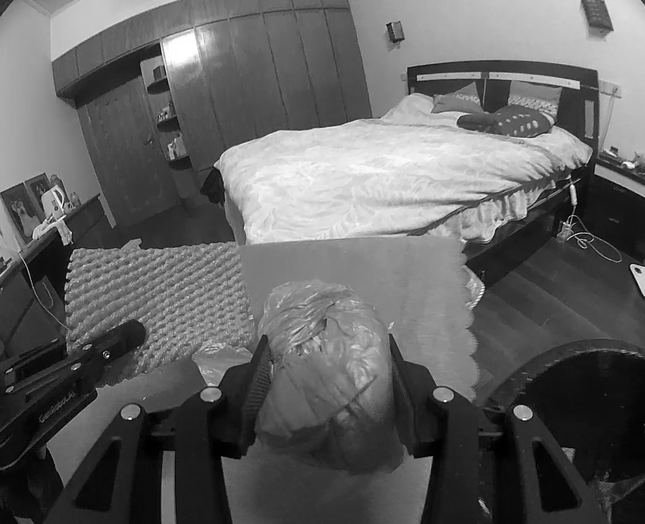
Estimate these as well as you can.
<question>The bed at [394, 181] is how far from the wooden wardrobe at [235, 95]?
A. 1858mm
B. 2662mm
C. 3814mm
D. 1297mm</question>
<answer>B</answer>
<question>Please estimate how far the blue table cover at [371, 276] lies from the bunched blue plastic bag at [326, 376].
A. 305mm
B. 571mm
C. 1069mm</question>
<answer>A</answer>
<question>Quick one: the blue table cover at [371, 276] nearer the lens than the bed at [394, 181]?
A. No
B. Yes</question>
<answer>B</answer>
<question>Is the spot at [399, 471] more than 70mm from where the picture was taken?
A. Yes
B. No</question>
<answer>A</answer>
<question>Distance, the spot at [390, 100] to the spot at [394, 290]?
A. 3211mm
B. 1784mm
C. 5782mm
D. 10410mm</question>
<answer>A</answer>
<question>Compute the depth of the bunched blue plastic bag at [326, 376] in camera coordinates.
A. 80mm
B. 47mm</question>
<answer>A</answer>
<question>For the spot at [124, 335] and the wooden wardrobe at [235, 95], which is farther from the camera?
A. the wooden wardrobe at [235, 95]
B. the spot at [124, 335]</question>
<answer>A</answer>
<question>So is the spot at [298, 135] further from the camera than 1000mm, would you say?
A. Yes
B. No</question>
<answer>A</answer>
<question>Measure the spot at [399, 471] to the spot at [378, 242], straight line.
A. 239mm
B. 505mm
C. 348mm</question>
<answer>C</answer>
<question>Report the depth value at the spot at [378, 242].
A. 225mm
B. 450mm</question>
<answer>B</answer>
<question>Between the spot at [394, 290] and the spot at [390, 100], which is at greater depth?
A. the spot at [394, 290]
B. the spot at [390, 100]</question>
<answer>B</answer>
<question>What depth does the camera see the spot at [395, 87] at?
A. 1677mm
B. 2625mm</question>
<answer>B</answer>
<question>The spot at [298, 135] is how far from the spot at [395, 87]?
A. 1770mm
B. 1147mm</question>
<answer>A</answer>
